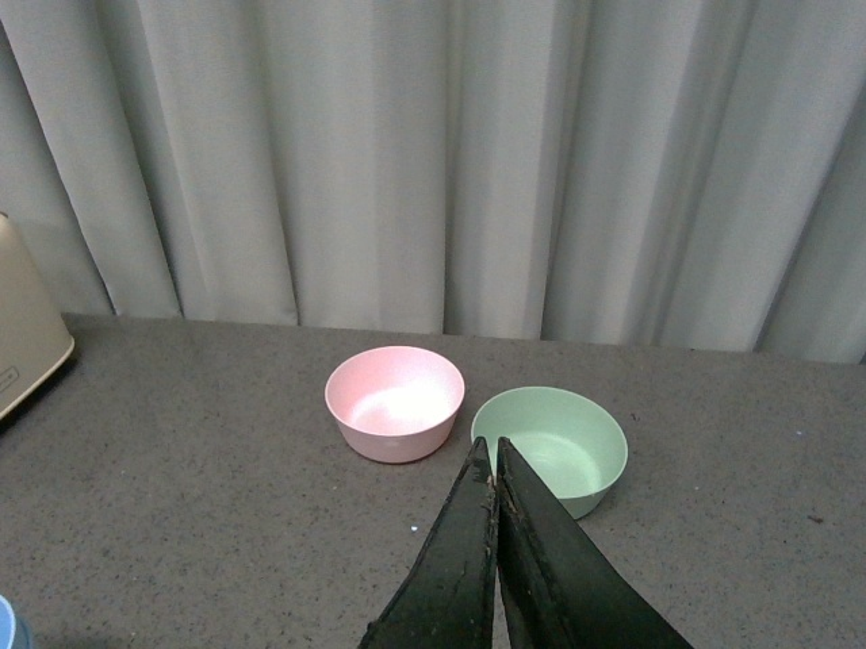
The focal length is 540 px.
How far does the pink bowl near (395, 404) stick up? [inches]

1.8 inches.

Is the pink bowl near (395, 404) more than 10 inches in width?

No.

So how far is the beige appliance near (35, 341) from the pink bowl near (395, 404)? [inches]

13.8 inches.

